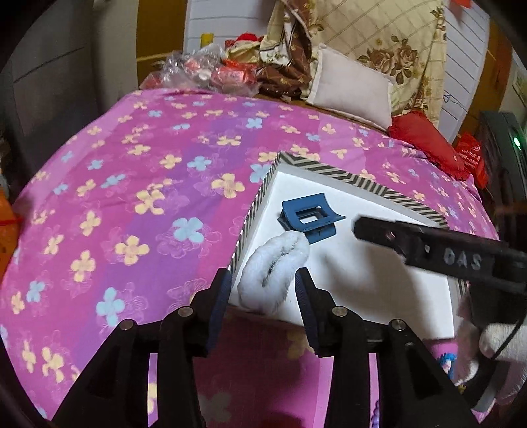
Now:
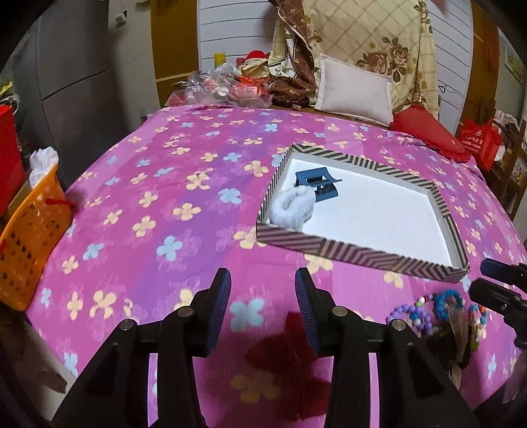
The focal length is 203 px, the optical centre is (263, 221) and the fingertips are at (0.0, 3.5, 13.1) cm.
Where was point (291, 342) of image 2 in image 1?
out of view
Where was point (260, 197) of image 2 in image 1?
[230, 234]
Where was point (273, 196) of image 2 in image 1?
[249, 238]
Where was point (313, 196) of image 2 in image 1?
[306, 250]
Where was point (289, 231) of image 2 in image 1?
[268, 318]
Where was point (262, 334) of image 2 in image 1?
out of view
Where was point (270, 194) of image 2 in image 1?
[246, 232]
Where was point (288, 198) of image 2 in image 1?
[269, 260]
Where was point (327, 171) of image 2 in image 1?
[325, 200]
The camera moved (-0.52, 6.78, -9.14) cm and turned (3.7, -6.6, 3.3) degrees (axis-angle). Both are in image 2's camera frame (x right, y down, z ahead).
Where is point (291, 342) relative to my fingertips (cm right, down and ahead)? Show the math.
Match in image 1: out of view, so can't triangulate
Depth by eye ≈ 17.2 cm
Right of the camera ≈ 2.7 cm
Down from the camera ≈ 11.9 cm
From the fingertips = (right, down, depth) - fingertips = (2.7, 11.9, 17.2) - (0.0, 3.5, 13.1) = (2.7, 8.4, 4.1) cm
If I closed now, would that point be between the fingertips? no
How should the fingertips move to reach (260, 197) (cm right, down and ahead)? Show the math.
Match in image 1: (230, 234)
Lens distortion: small
With the camera's turn undone = (230, 234) rotated by (-3.7, 6.6, -3.3) degrees = (255, 248)
Parallax in y = 248 - 197 = 51 px
Pixels from centre = 248 - 221 = 27 px
Depth = (focal length · move down - pixels from centre · move ahead) / parallax = (203 · 6.78 - 27 · (-9.14)) / 51 = (1376.34 - (-246.78)) / 51 = 1623.12 / 51 = 31.8 cm
Right of the camera = (x - centre x) · depth / focal length = (260 - 263) · 31.8 / 203 = -0.5 cm
Down from the camera = (y - centre y) · depth / focal length = (197 - 221) · 31.8 / 203 = -3.8 cm
From the fingertips = (right, down, depth) - fingertips = (-0.5, -3.8, 31.8) - (0.0, 3.5, 13.1) = (-0.5, -7.3, 18.7) cm
If I closed now, would that point be between the fingertips? no
